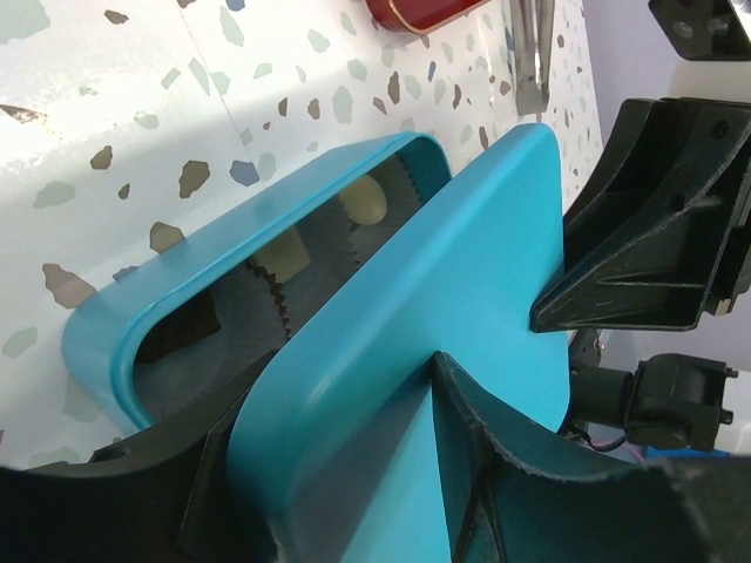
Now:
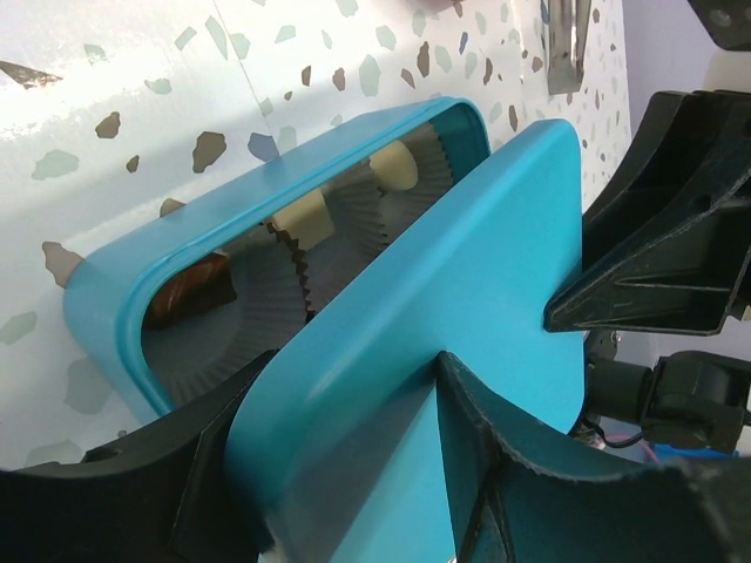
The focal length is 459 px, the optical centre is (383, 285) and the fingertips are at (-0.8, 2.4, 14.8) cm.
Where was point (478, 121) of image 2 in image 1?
[439, 152]
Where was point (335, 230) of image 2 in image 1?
[310, 261]
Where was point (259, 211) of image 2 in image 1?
[250, 245]
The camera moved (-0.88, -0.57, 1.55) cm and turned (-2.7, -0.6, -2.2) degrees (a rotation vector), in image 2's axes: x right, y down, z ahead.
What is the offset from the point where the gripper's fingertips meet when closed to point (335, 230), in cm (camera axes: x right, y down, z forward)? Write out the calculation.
Match in image 1: (310, 261)
Lens distortion: too large to triangulate
Estimated depth ≈ 21.4 cm
Right of the camera = (x − centre x) × depth / focal length = (335 − 383) × 21.4 / 459 = -2.2 cm
Down from the camera = (y − centre y) × depth / focal length = (230 − 285) × 21.4 / 459 = -2.6 cm
From the fingertips = (right, down, depth) − fingertips = (-2.2, -2.6, 21.4) − (-0.8, 2.4, 14.8) = (-1.4, -5.0, 6.6) cm
Would the fingertips close on that exact spot? no
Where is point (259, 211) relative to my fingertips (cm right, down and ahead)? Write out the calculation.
Match in image 1: (250, 245)
Lens distortion: small
With the camera's turn undone = (250, 245) rotated by (2.7, 0.6, 2.2) degrees = (257, 218)
Parallax in y = 218 − 211 = 7 px, too small to triangulate
Estimated depth ≈ 13.9 cm
Right of the camera = (x − centre x) × depth / focal length = (259 − 383) × 13.9 / 459 = -3.8 cm
Down from the camera = (y − centre y) × depth / focal length = (211 − 285) × 13.9 / 459 = -2.2 cm
From the fingertips = (right, down, depth) − fingertips = (-3.8, -2.2, 13.9) − (-0.8, 2.4, 14.8) = (-3.0, -4.6, -0.9) cm
Would the fingertips close on that exact spot? no
